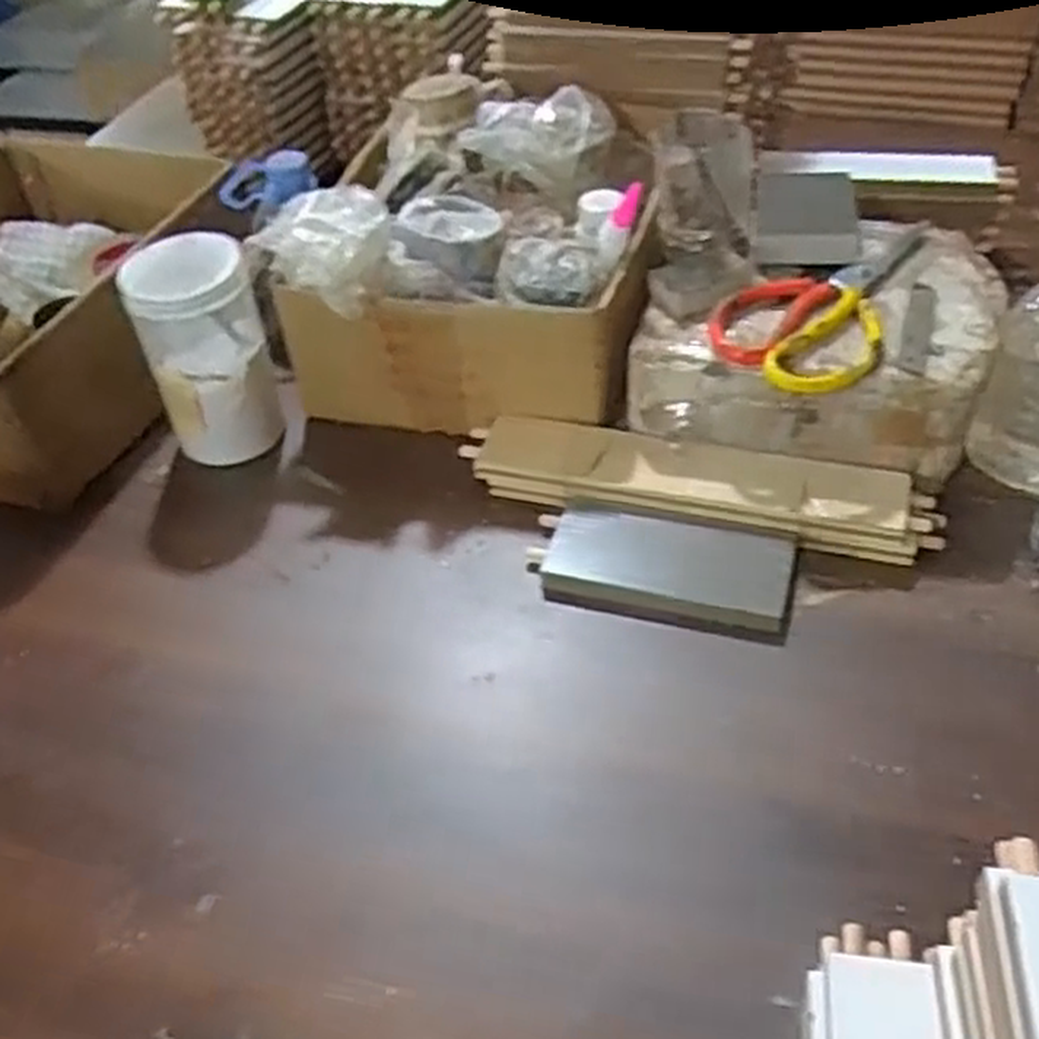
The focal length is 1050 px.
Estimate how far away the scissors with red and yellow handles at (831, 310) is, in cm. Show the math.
Edges: (708, 324), (924, 244)
Physical size ≈ 15.8 cm
Apparent size = √((924 - 708)² + (324 - 244)²) = 230 px
Distance = focal length × physical size / apparent size = 1050 × 15.8 / 230 = 72.1 cm
